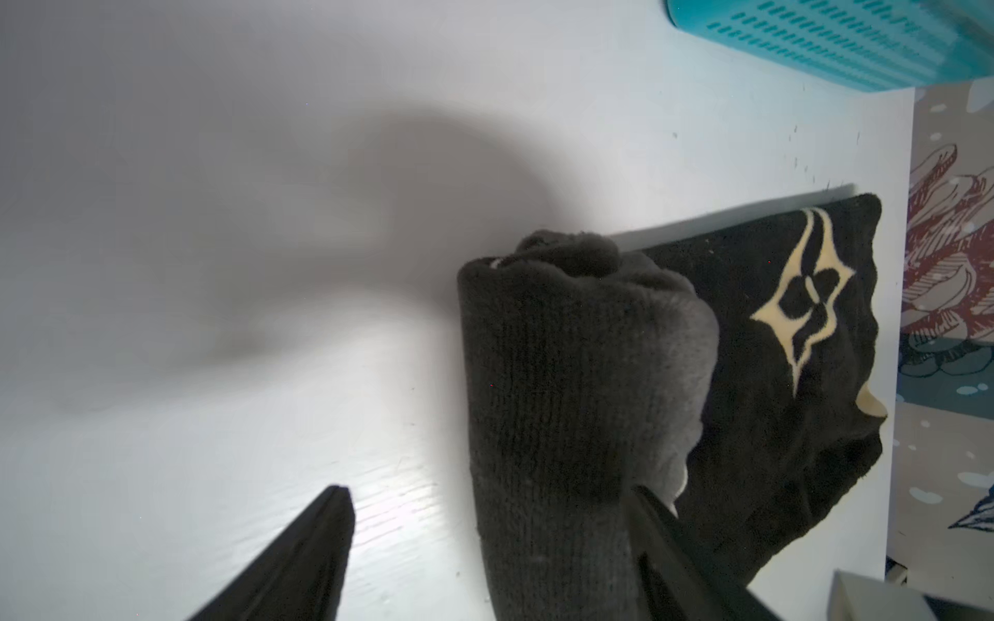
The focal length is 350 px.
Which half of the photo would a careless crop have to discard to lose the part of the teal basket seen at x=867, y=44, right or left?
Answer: right
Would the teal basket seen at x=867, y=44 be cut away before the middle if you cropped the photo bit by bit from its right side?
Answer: yes
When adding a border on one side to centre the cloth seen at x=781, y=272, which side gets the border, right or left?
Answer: right
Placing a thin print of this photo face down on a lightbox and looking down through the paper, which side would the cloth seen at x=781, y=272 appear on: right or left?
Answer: left
